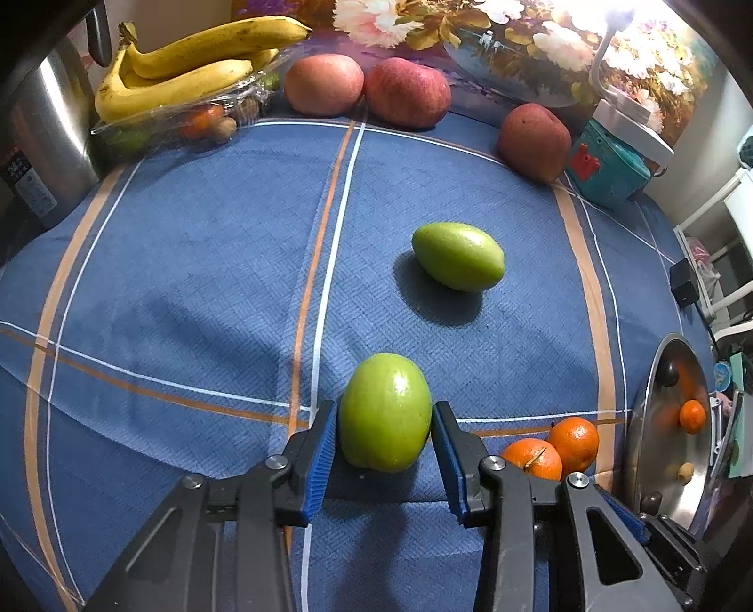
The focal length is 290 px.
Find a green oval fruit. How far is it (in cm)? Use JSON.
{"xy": [384, 417], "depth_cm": 10.1}
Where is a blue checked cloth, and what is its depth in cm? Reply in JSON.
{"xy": [188, 283], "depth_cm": 13.6}
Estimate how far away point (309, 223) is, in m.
0.162
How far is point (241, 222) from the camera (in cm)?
15.4
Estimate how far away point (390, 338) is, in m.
0.148
